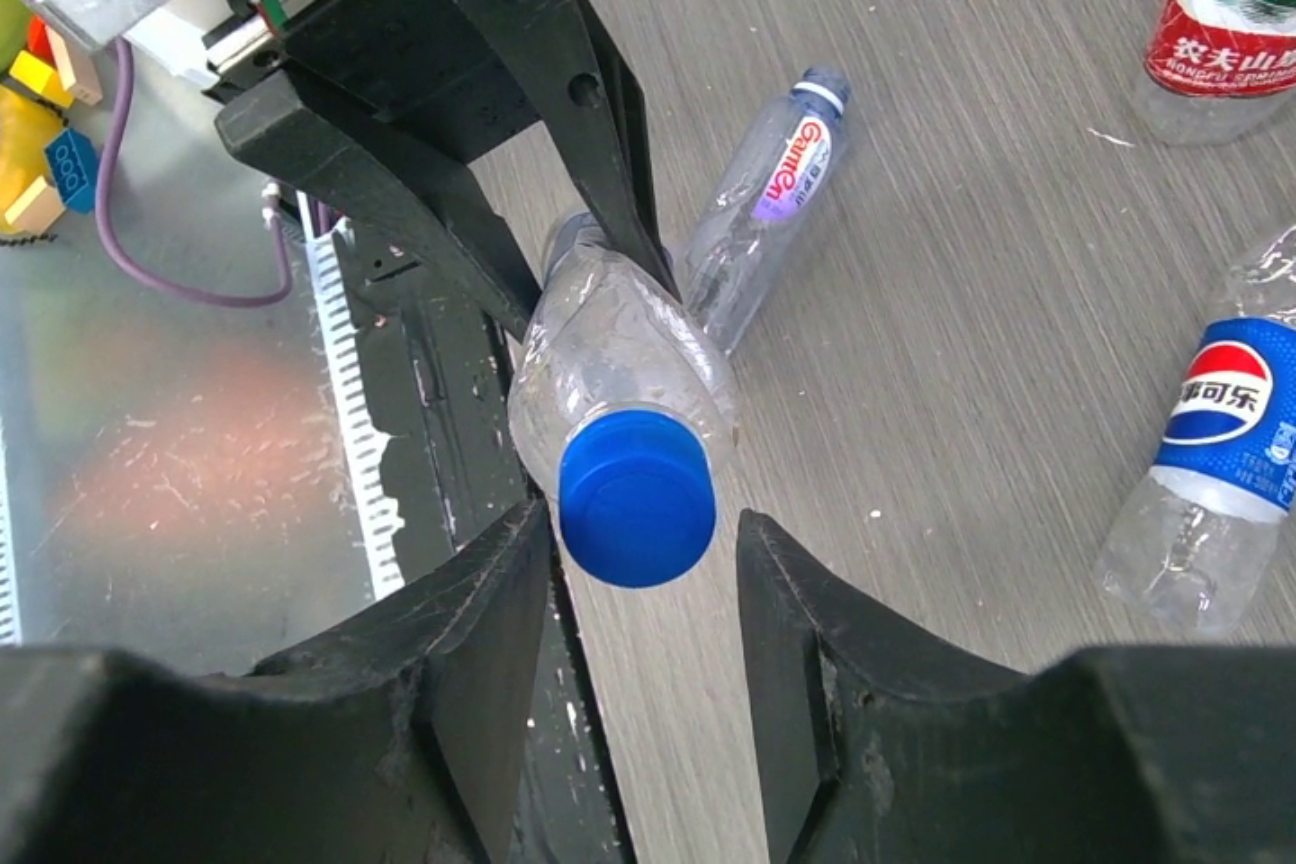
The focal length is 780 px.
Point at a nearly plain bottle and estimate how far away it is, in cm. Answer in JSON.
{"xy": [791, 152], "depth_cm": 41.9}
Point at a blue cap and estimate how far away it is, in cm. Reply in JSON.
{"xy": [636, 481], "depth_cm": 13.9}
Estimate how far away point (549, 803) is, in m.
0.47
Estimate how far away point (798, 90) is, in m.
0.44
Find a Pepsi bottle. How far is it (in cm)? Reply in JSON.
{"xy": [1187, 549], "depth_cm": 33.3}
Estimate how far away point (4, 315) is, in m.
0.68
